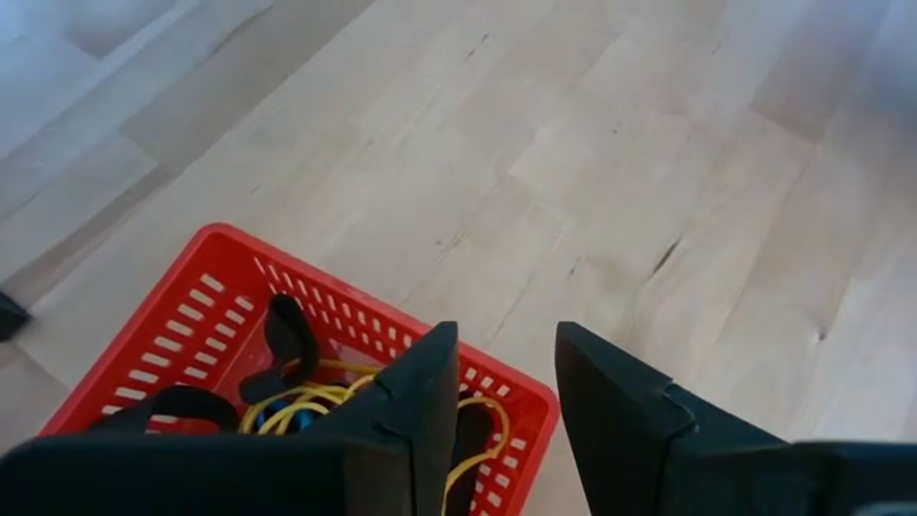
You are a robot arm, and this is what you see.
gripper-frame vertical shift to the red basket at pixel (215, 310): Down by 1.2 inches.
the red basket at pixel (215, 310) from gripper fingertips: 5.7 inches.
